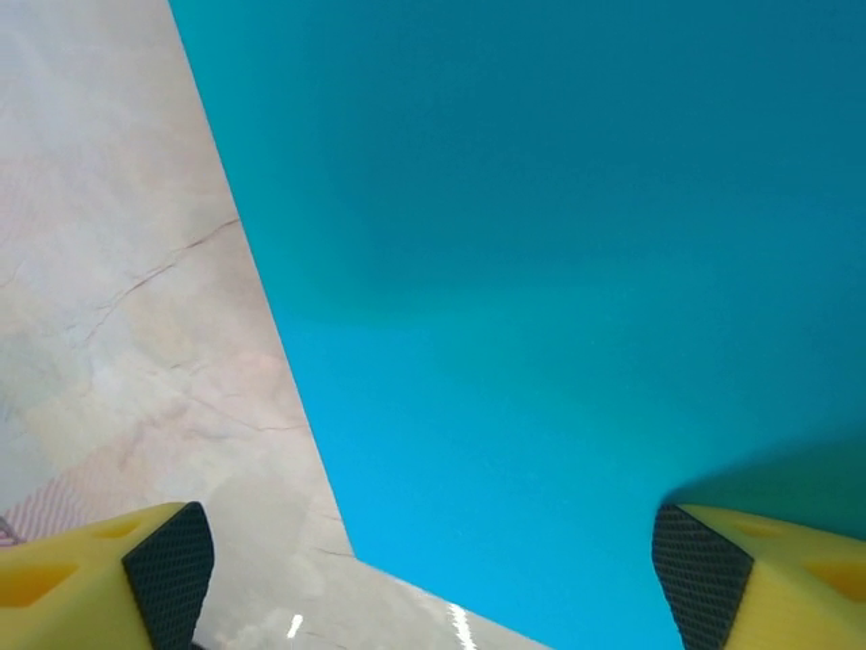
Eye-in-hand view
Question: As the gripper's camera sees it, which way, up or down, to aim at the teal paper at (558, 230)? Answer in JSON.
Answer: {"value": "up"}

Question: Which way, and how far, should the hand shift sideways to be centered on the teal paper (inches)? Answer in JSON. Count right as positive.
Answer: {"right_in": 0.6}

